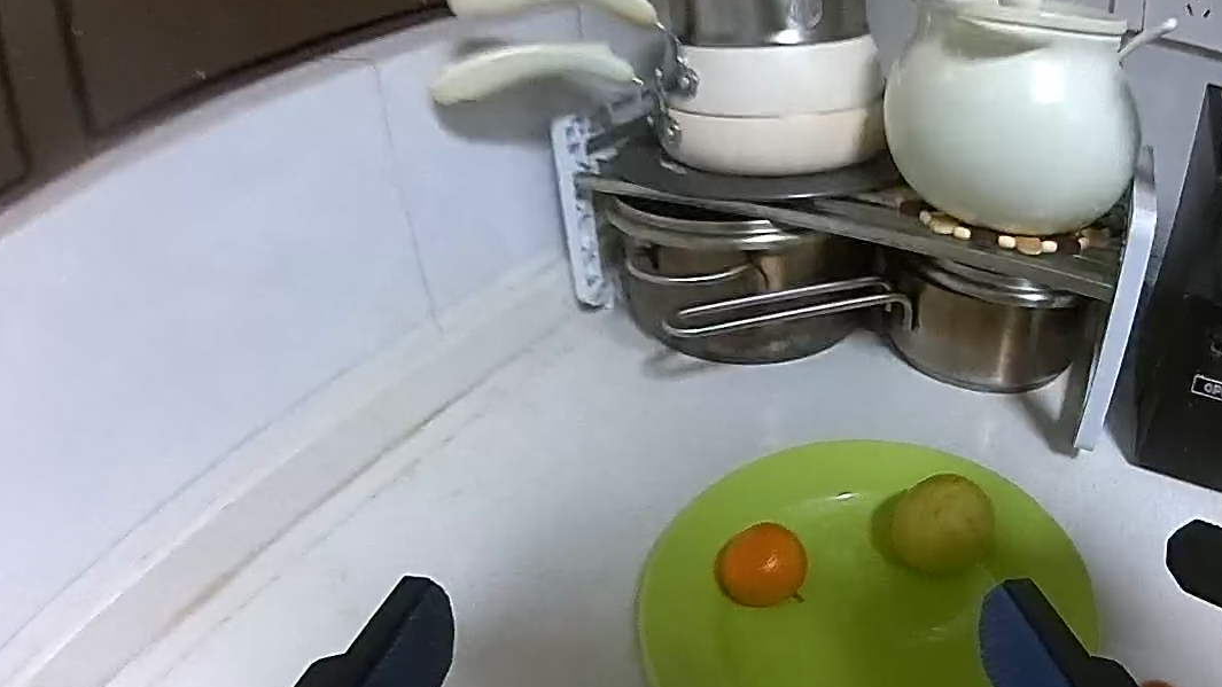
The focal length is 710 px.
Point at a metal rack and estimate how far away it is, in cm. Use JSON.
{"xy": [840, 210], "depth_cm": 40.8}
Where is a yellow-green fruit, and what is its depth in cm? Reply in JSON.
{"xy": [943, 522], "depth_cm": 31.9}
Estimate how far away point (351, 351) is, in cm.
41.5
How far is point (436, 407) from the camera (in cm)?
47.1
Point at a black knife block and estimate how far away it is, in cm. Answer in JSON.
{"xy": [1188, 354], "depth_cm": 34.6}
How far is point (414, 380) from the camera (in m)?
0.449
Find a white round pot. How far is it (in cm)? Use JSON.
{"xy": [1012, 130], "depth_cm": 31.6}
